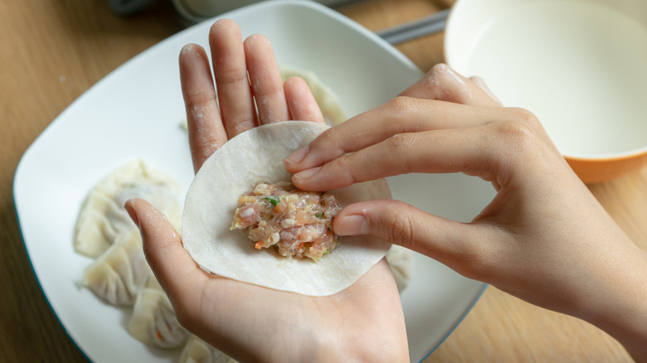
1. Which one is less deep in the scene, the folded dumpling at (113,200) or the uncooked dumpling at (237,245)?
The uncooked dumpling
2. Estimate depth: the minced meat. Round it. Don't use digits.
Twenty-eight centimetres
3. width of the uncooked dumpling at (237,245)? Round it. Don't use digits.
Nine centimetres
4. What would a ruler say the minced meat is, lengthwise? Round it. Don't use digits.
Five centimetres
